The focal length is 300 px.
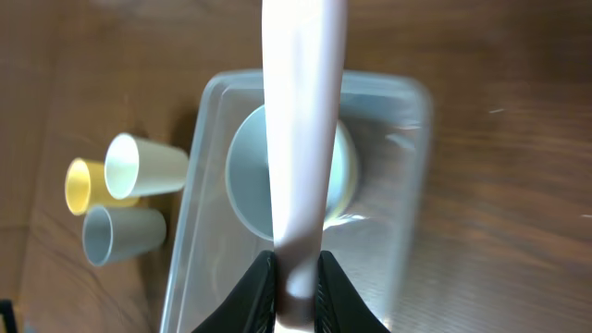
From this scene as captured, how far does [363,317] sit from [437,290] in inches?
8.56

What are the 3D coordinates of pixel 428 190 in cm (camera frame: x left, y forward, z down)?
(-11.2, 24.7, 2.0)

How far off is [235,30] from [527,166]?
0.342 metres

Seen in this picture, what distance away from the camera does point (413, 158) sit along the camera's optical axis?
25.5 cm

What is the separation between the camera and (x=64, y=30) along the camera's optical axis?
69.4 cm

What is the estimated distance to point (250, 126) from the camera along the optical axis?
0.274 metres

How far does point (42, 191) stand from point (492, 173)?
2.927 feet

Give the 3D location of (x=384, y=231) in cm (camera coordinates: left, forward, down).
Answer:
(-8.0, 26.4, 5.9)

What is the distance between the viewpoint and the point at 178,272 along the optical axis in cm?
26.7

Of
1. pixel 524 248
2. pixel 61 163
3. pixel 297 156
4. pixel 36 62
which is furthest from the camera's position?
pixel 36 62

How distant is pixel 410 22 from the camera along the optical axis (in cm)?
26.4

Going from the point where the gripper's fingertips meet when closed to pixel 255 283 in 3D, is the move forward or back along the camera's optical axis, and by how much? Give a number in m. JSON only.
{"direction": "back", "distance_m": 0.021}

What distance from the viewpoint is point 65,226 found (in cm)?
62.5

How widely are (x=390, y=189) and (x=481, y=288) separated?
99 millimetres

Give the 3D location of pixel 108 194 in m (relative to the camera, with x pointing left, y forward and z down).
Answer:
(0.258, 0.417, 0.041)

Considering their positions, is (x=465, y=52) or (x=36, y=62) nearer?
(x=465, y=52)

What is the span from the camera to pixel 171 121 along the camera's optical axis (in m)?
0.444

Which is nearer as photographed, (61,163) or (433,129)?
(433,129)

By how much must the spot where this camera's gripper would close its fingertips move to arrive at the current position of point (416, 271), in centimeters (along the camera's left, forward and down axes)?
(-10.3, 15.3, 5.3)

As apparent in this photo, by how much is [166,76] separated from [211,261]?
285mm

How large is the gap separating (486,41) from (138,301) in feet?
1.794

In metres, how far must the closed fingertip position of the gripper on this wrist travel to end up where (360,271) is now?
0.199

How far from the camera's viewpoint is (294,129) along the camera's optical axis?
0.255 feet

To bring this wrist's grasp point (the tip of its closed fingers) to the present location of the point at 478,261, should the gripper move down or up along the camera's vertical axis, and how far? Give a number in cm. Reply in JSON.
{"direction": "down", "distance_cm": 3.8}

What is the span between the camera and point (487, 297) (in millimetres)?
220

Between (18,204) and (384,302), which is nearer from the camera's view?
(384,302)

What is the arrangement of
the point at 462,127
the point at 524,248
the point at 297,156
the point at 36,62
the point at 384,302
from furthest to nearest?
the point at 36,62
the point at 384,302
the point at 462,127
the point at 524,248
the point at 297,156
